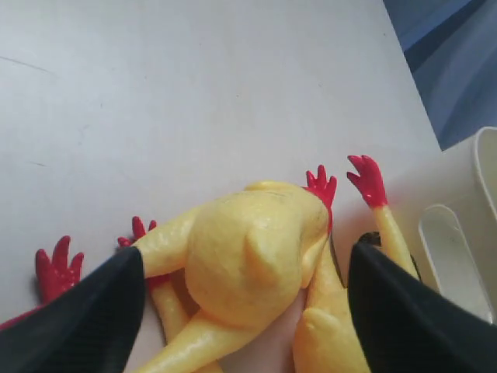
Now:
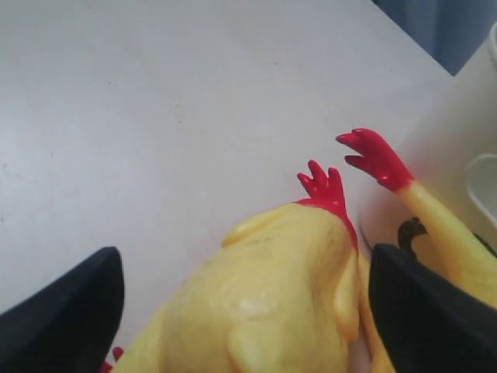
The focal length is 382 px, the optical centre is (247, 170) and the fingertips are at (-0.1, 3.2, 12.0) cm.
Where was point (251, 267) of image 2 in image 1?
[271, 203]
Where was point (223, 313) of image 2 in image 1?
[249, 218]
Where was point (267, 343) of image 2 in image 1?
[272, 242]
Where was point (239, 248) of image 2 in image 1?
[262, 192]
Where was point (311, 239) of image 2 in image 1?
[308, 209]
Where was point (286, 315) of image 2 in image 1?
[285, 235]
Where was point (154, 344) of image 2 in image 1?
[188, 224]
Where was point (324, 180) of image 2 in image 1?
[324, 183]
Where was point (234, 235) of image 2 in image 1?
[258, 185]
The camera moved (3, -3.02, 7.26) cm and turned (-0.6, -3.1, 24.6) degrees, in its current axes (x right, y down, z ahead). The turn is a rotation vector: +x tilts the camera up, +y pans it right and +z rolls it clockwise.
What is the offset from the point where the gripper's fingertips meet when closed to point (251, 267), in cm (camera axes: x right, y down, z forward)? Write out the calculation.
Same point in image 1: (271, 203)
Lens distortion: small
With the camera's turn undone = (271, 203) rotated by (0.6, 3.1, -24.6) degrees = (302, 182)
Disparity in y = 182 − 267 = -85 px
Pixels from centre = 182 − 170 = 12 px
Depth = (focal length × move down − pixels from centre × move ahead) / disparity = (382 × (-3.02) − 12 × 7.26) / (-85) = (-1153.64 − 87.12) / (-85) = -1240.76 / (-85) = 14.6 cm
Right of the camera = (x − centre x) × depth / focal length = (251 − 247) × 14.6 / 382 = 0.2 cm
Down from the camera = (y − centre y) × depth / focal length = (267 − 170) × 14.6 / 382 = 3.7 cm
From the fingertips = (right, down, depth) − fingertips = (0.2, 3.7, 14.6) − (-0.1, 3.2, 12.0) = (0.3, 0.5, 2.6) cm
Between the fingers? no
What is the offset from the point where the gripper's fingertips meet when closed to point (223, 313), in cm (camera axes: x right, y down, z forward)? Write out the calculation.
Same point in image 1: (249, 218)
Lens distortion: small
With the camera's turn undone = (249, 218) rotated by (0.6, 3.1, -24.6) degrees = (288, 205)
Disparity in y = 205 − 313 = -108 px
Pixels from centre = 205 − 170 = 35 px
Depth = (focal length × move down − pixels from centre × move ahead) / disparity = (382 × (-3.02) − 35 × 7.26) / (-108) = (-1153.64 − 254.1) / (-108) = -1407.74 / (-108) = 13.0 cm
Right of the camera = (x − centre x) × depth / focal length = (223 − 247) × 13.0 / 382 = -0.8 cm
Down from the camera = (y − centre y) × depth / focal length = (313 − 170) × 13.0 / 382 = 4.9 cm
From the fingertips = (right, down, depth) − fingertips = (-0.8, 4.9, 13.0) − (-0.1, 3.2, 12.0) = (-0.7, 1.7, 1.0) cm
Between the fingers? no
